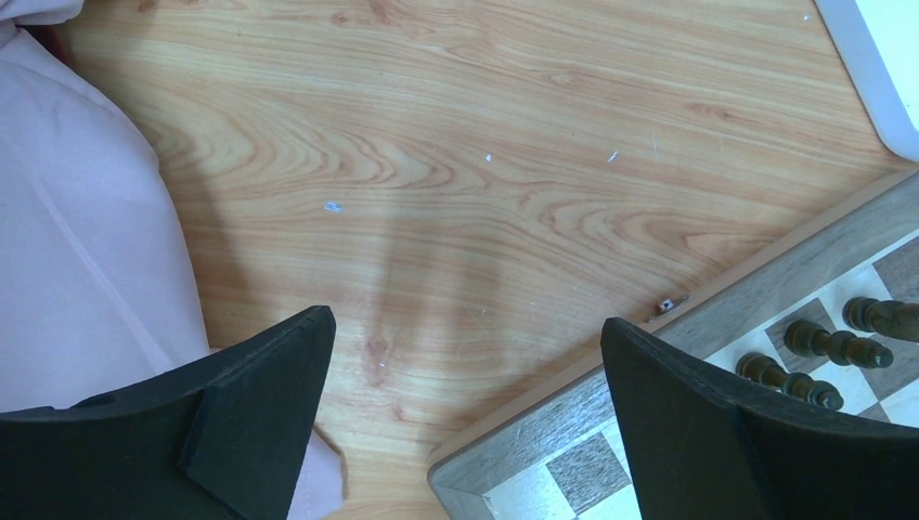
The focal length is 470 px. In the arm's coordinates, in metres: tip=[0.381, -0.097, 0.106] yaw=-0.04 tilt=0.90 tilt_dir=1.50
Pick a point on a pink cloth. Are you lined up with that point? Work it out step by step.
Pink cloth: at (100, 311)
Going straight down, the gripper lands at: (460, 304)
Gap right in the image: about -0.147 m
Gap up in the image: about -0.002 m
Image right, in the arm's axes = (cos(yaw), sin(yaw)) = (cos(-0.04), sin(-0.04)) = (0.999, -0.040)
Image up, in the arm's axes = (-sin(yaw), cos(yaw)) = (0.040, 0.999)
Move = gap right * image right + gap up * image up = -0.147 * (0.999, -0.040) + (-0.002) * (0.040, 0.999) = (-0.147, 0.004) m
Target = tip + move = (0.381, -0.097) + (-0.147, 0.004) = (0.234, -0.093) m
Length of the move = sqrt((-0.147)^2 + 0.004^2) = 0.147 m
Lined up (within 0.02 m)? 0.147 >= 0.02, so no
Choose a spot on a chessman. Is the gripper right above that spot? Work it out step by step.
Chessman: at (889, 319)
Going straight down, the gripper lands at: (460, 304)
Gap right in the image: about 0.184 m
Gap up in the image: about 0.000 m
Image right, in the arm's axes = (cos(yaw), sin(yaw)) = (cos(-0.04), sin(-0.04)) = (0.999, -0.040)
Image up, in the arm's axes = (-sin(yaw), cos(yaw)) = (0.040, 0.999)
Move = gap right * image right + gap up * image up = 0.184 * (0.999, -0.040) + 0.000 * (0.040, 0.999) = (0.184, -0.007) m
Target = tip + move = (0.381, -0.097) + (0.184, -0.007) = (0.565, -0.104) m
Length of the move = sqrt(0.184^2 + (-0.007)^2) = 0.184 m
Lined up (within 0.02 m)? 0.184 >= 0.02, so no
